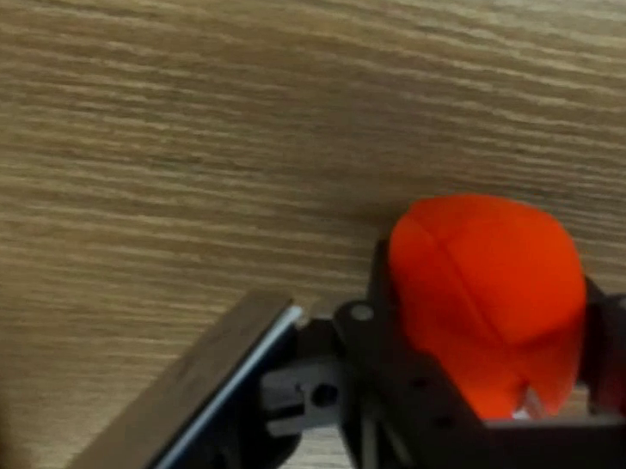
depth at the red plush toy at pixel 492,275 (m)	0.13
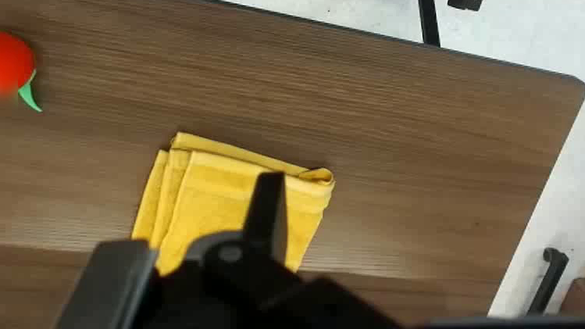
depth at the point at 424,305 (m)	0.71
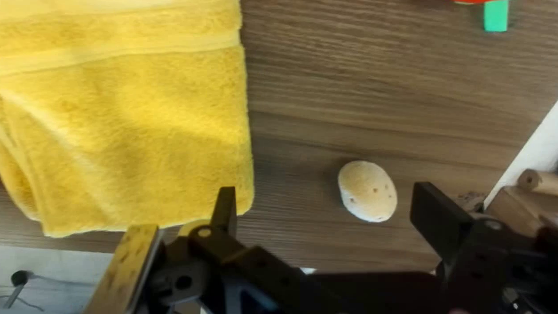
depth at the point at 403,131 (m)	0.24
